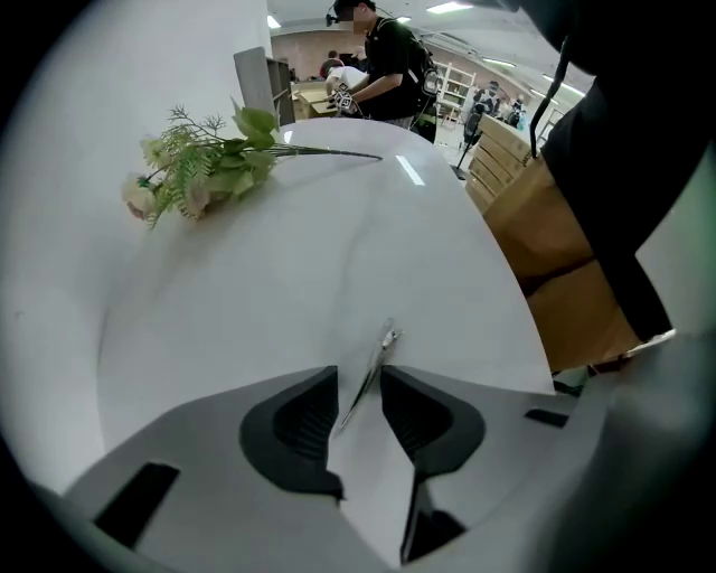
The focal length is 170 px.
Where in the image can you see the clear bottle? I don't see the clear bottle anywhere in the frame.
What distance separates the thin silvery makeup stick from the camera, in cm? I'd say 12.0 cm.
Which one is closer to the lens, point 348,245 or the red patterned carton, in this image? I don't see a red patterned carton.
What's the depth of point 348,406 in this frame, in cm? Roughly 9.8 cm.
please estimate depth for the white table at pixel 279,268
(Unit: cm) That's 14.0 cm.
